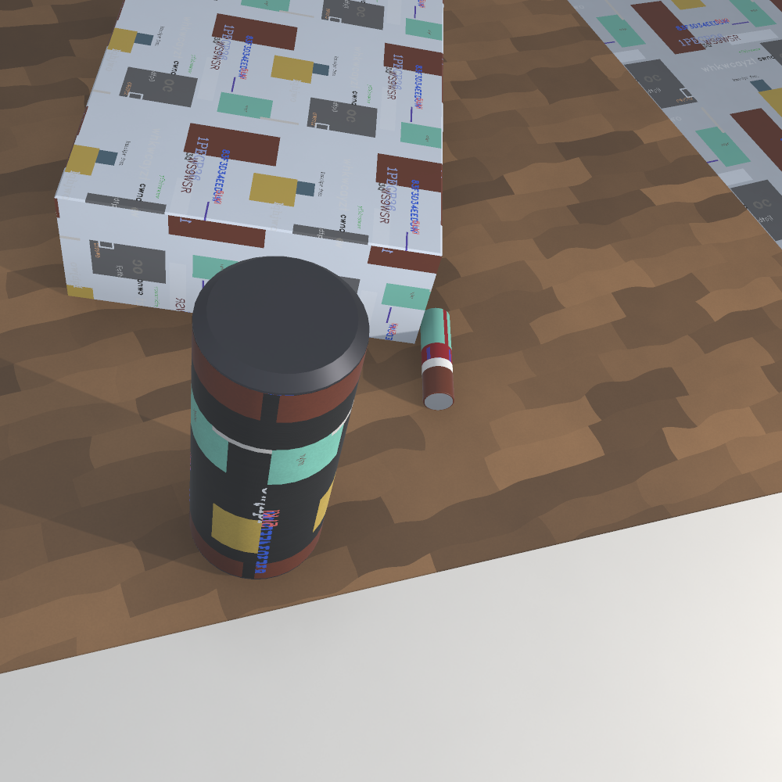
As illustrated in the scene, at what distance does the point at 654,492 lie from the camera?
1.435 ft

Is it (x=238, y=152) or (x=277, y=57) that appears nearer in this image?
(x=238, y=152)

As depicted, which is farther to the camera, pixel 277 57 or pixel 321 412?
pixel 277 57

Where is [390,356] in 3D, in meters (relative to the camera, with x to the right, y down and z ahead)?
(0.000, -0.016, 0.456)

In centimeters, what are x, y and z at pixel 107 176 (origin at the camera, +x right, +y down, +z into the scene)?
(-11.9, -9.0, 40.6)

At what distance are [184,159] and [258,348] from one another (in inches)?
6.89

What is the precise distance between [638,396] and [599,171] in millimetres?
160

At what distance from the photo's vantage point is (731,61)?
2.025m

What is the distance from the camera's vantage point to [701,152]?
1.824 metres

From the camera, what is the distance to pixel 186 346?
0.439 metres

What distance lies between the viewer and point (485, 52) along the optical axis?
612mm

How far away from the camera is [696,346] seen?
0.495 meters

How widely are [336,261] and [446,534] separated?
126 mm

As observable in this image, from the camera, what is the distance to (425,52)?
1.625 ft

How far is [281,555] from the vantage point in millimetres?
363

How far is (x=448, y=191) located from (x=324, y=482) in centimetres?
24.7

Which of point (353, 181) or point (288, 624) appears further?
point (353, 181)
